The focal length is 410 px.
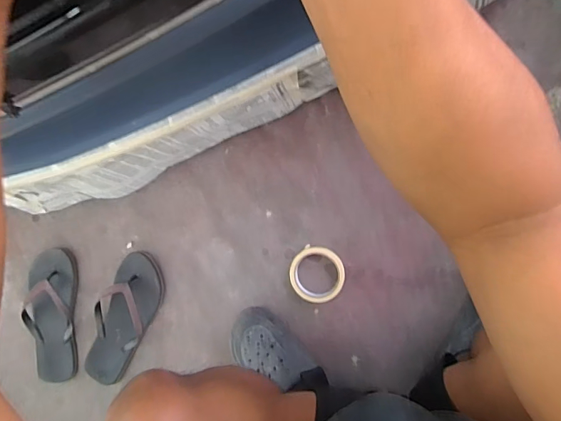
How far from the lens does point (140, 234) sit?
804 mm

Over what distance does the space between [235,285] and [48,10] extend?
556 millimetres

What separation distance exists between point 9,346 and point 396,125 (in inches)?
37.75

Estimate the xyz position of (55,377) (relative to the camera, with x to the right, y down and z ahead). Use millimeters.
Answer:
(-444, 331, 821)

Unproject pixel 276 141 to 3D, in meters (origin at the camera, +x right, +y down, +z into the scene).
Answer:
(-0.006, -0.125, 0.743)

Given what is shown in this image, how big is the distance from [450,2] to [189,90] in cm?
44.0

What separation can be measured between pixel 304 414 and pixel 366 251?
12.45 inches

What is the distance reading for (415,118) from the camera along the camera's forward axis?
203mm

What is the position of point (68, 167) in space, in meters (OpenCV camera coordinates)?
(-0.310, -0.063, 0.610)

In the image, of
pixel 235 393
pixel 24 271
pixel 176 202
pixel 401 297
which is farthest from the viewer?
pixel 24 271

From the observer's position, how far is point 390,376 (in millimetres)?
720

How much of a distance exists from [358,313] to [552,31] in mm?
568

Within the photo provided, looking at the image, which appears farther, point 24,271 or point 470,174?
point 24,271

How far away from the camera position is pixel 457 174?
0.735ft

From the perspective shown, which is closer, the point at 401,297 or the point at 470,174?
the point at 470,174

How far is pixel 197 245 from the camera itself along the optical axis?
0.782 m

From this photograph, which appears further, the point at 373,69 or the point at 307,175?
the point at 307,175

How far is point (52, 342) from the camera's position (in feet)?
2.694

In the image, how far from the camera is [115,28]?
0.345m

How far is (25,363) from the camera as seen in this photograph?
34.32 inches

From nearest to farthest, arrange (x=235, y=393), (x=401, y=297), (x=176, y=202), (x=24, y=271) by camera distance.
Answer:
1. (x=235, y=393)
2. (x=401, y=297)
3. (x=176, y=202)
4. (x=24, y=271)

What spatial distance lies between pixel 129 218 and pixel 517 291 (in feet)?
2.372

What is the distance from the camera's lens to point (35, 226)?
85.7cm
